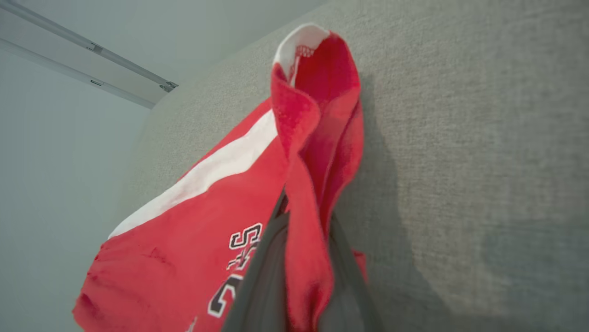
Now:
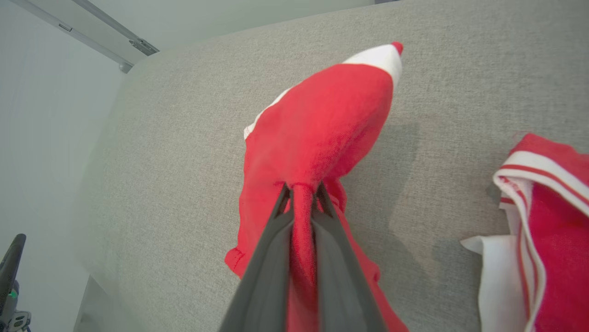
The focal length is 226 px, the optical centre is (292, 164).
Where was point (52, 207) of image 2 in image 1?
[89, 263]
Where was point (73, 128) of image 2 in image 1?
[109, 179]
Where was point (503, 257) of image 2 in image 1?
out of view
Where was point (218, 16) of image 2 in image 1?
[236, 43]
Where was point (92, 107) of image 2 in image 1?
[127, 155]
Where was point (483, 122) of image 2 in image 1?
out of view
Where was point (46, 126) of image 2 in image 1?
[82, 180]
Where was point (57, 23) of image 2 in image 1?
[89, 79]
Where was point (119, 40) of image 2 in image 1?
[150, 86]
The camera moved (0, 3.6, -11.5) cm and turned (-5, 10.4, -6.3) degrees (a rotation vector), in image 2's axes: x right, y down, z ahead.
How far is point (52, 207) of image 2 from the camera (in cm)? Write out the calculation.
Same point in image 1: (89, 263)
Lens distortion: too large to triangulate
Estimated depth: about 64.9 cm
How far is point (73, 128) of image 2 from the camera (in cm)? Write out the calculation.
Same point in image 1: (109, 179)
Lens distortion: too large to triangulate
Estimated depth: about 73.1 cm
